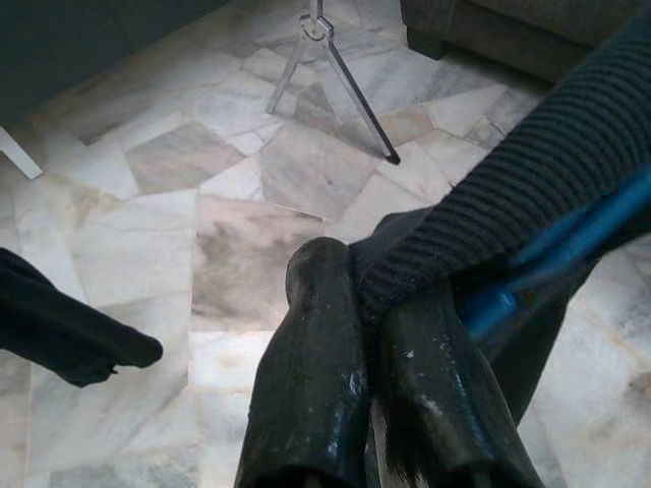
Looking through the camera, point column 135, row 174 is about 1069 millimetres away.
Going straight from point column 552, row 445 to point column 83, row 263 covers 1005 millimetres.
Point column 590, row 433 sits 667 millimetres from the camera.
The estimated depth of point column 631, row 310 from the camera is 779 millimetres.
